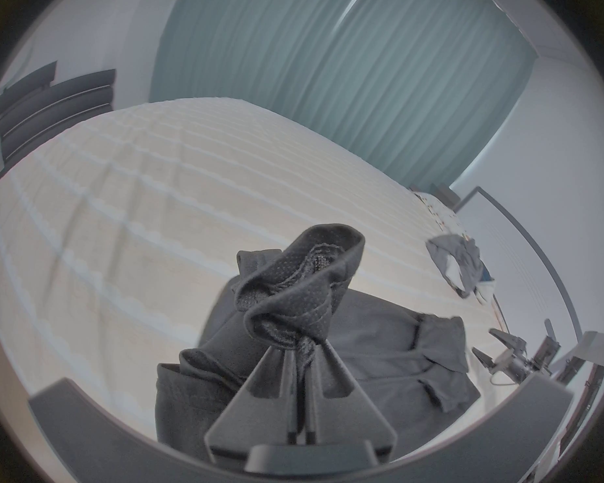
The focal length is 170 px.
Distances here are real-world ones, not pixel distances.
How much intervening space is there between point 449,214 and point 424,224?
507 millimetres

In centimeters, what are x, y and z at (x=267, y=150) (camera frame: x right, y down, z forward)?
(-9.4, -25.1, 43.2)

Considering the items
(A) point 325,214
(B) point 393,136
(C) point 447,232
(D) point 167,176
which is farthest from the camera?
(B) point 393,136

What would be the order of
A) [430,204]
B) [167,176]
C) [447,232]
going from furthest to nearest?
[430,204] > [447,232] > [167,176]

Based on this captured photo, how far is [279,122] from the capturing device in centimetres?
77.9

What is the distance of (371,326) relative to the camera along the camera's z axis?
0.200 metres

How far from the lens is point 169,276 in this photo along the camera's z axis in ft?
0.455

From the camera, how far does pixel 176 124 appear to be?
33.7 centimetres

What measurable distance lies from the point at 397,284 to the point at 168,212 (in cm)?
39.2

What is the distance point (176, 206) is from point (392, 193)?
884 millimetres

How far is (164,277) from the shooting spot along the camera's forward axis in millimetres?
136

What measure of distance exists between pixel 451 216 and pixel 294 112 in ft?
4.703

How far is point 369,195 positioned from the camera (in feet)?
1.854

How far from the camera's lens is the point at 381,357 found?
17.2cm

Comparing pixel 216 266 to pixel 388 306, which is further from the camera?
pixel 388 306

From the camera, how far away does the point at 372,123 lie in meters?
1.160

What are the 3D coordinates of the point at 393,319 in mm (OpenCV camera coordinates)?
(137, 115, 221)

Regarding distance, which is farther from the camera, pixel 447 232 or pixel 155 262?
pixel 447 232

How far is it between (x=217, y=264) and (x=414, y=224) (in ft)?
2.396

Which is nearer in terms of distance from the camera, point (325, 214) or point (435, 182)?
point (325, 214)

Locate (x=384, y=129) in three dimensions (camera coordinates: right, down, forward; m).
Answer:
(0.687, -0.932, 1.170)

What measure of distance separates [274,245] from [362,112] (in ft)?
4.811

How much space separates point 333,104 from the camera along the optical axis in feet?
3.658
